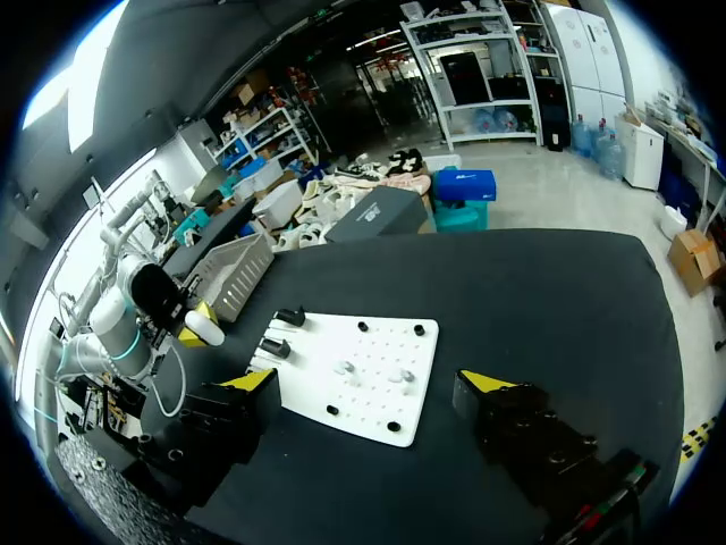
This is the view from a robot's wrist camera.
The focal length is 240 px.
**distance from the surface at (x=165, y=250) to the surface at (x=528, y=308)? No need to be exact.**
348 cm.

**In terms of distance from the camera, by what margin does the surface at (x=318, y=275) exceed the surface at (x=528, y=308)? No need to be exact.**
22 cm.

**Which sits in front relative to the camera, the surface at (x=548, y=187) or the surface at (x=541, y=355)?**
The surface at (x=541, y=355).

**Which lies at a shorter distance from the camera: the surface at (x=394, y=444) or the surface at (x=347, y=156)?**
The surface at (x=394, y=444).

